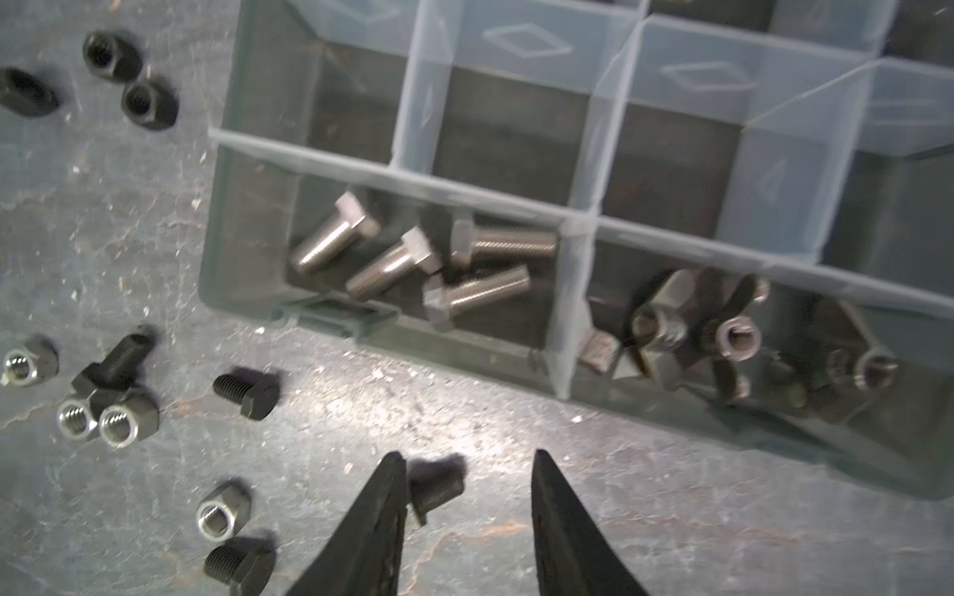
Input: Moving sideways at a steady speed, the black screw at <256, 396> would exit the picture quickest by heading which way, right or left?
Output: left
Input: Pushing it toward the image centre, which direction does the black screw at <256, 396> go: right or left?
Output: right
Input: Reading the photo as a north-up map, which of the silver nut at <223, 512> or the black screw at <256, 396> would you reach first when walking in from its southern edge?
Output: the silver nut
